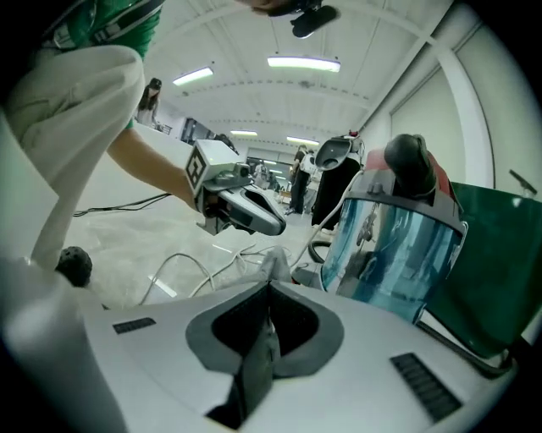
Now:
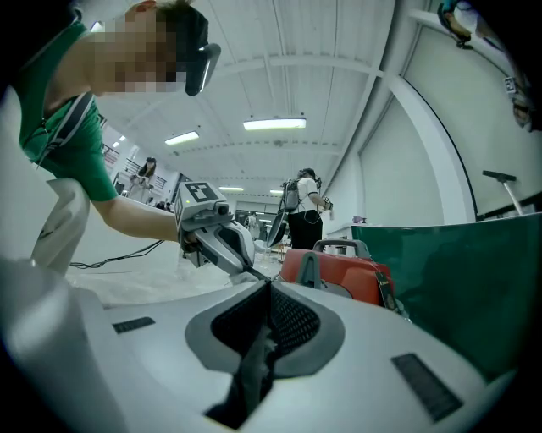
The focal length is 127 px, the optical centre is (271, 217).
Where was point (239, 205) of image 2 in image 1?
[250, 151]
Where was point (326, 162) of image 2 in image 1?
[353, 115]
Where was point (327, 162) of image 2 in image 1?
[354, 115]
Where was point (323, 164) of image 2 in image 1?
[350, 116]
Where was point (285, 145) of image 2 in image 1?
[312, 88]
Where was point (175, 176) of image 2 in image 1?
[182, 121]
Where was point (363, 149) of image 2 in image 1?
[396, 110]
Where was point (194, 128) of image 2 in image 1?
[207, 64]
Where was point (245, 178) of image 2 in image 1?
[260, 121]
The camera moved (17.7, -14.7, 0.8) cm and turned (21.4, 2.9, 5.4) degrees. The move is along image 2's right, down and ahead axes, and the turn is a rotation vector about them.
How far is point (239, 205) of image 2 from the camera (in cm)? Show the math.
Match in image 1: (250, 151)
Lens distortion: too large to triangulate
Estimated depth ≈ 580.6 cm
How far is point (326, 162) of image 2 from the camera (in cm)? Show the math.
Match in image 1: (353, 115)
Lens distortion: too large to triangulate
Estimated depth ≈ 345.5 cm
